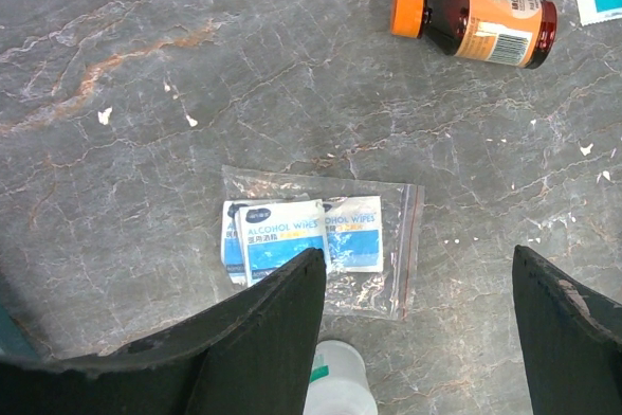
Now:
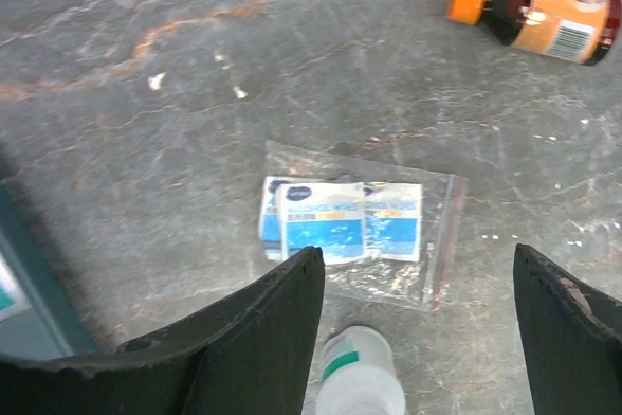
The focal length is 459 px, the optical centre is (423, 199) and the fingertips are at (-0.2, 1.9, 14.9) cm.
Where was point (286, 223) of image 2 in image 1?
[248, 245]
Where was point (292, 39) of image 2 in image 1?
[240, 64]
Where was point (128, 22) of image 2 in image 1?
[71, 59]
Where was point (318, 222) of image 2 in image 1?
[280, 242]
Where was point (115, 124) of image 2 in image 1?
[66, 162]
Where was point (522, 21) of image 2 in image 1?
[462, 31]
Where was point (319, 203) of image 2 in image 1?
[280, 223]
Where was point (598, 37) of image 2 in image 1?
[535, 41]
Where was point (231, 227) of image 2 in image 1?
[193, 254]
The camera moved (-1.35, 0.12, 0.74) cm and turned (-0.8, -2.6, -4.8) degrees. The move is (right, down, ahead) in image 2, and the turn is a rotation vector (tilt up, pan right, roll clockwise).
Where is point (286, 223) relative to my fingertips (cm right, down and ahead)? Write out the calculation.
Match in image 1: (248, 245)
Lens distortion: small, but the shift is too small to rely on once the turn is undone
Depth ≈ 26.8 cm
Right of the camera = (x − centre x) × depth / focal length = (286 − 423) × 26.8 / 459 = -8.0 cm
Down from the camera = (y − centre y) × depth / focal length = (223 − 199) × 26.8 / 459 = 1.4 cm
Offset = (right, down, depth) − fingertips = (-8.0, 1.4, 26.8) − (-0.2, 1.9, 14.9) = (-7.8, -0.5, 11.9) cm
Would the fingertips close on that exact spot? no
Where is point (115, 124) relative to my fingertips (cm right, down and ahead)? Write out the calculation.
Match in image 1: (66, 162)
Lens distortion: small, but the shift is too small to rely on once the turn is undone
Depth ≈ 26.5 cm
Right of the camera ≈ -18.0 cm
Down from the camera ≈ -4.4 cm
Offset = (right, down, depth) − fingertips = (-18.0, -4.4, 26.5) − (-0.2, 1.9, 14.9) = (-17.8, -6.3, 11.6) cm
Would the fingertips close on that exact spot? no
